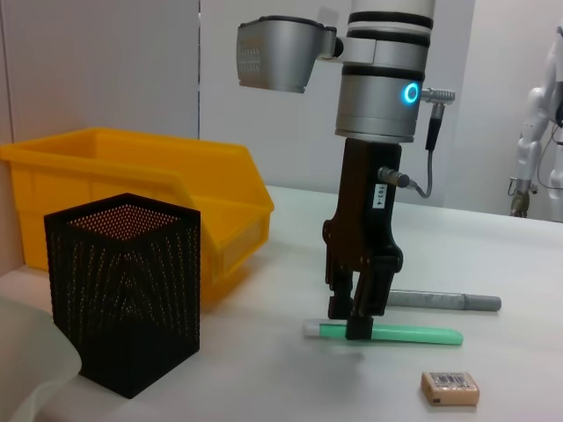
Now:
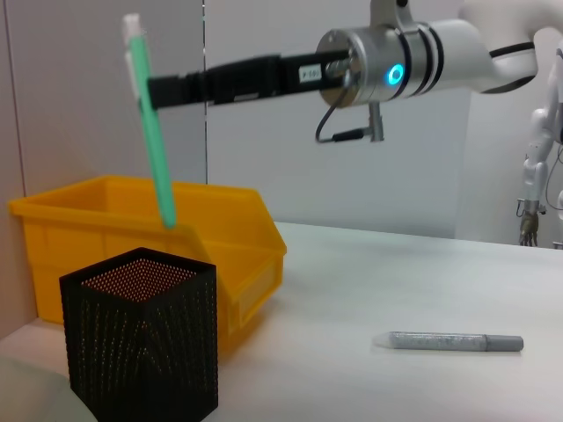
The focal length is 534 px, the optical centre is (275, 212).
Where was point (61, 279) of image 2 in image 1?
[45, 217]
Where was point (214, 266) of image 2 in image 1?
[198, 212]
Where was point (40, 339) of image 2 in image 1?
[25, 284]
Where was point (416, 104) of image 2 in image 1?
hidden
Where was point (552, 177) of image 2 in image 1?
[544, 156]
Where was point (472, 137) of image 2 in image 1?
[469, 114]
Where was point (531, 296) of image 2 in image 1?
[513, 262]
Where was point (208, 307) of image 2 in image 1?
[191, 251]
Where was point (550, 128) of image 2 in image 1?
[546, 108]
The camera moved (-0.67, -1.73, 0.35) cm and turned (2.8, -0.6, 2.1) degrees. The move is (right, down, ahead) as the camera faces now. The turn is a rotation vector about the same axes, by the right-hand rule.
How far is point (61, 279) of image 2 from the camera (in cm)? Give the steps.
In image 1: (45, 217)
Lens distortion: small
Corrected for the turn = (45, 217) rotated by (-2.8, 0.6, -2.1) degrees = (52, 251)
Disparity in y = 251 - 279 = -28 px
Pixels from centre = 251 - 212 = 39 px
Depth = (focal length * move down - pixels from centre * move ahead) / disparity = (534 * (-1.73) - 39 * 0.35) / (-28) = (-923.82 - 13.65) / (-28) = -937.47 / (-28) = 33.5 cm
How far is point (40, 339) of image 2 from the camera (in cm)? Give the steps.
In image 1: (25, 284)
Lens distortion: small
Corrected for the turn = (25, 284) rotated by (-2.8, 0.6, -2.1) degrees = (33, 319)
Disparity in y = 319 - 339 = -20 px
Pixels from centre = 319 - 212 = 107 px
Depth = (focal length * move down - pixels from centre * move ahead) / disparity = (534 * (-1.73) - 107 * 0.35) / (-20) = (-923.82 - 37.45) / (-20) = -961.27 / (-20) = 48.1 cm
